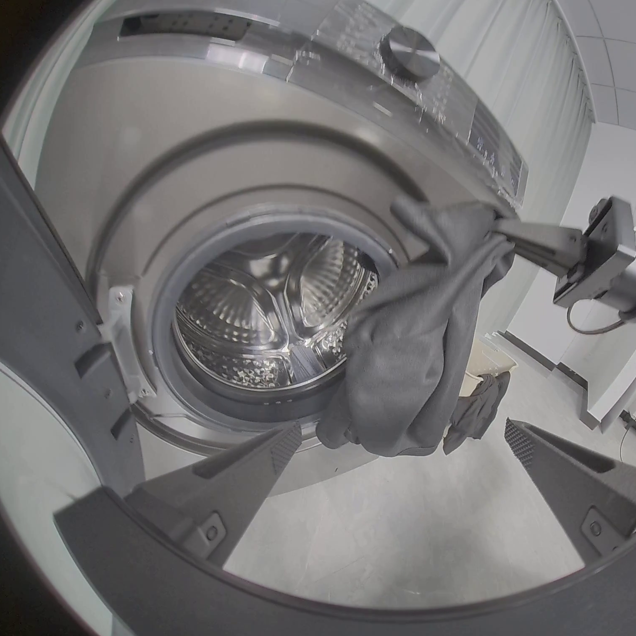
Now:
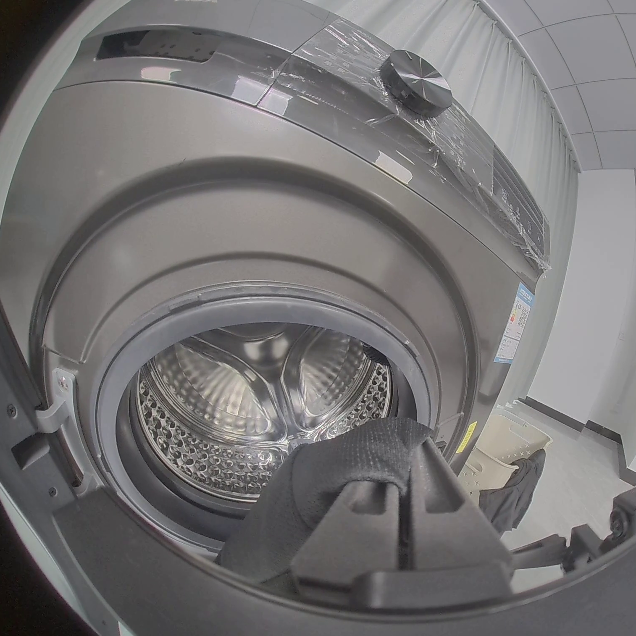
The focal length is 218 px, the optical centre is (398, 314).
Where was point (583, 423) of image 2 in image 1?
[555, 364]
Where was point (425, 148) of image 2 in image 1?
[412, 107]
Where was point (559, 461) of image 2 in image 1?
[526, 391]
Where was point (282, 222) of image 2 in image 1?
[306, 163]
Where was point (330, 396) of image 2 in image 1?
[324, 310]
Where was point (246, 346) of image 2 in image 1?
[253, 266]
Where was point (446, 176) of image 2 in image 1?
[428, 129]
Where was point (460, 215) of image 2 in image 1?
[438, 158]
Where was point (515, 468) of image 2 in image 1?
[480, 380]
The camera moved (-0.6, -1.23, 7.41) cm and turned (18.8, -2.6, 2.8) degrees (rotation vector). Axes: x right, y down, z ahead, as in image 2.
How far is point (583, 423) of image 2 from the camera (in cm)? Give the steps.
Match in image 1: (555, 364)
Lens distortion: too large to triangulate
Depth ~ 158.8 cm
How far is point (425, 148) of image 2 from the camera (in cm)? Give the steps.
Match in image 1: (412, 107)
Lens distortion: too large to triangulate
Depth ~ 13.5 cm
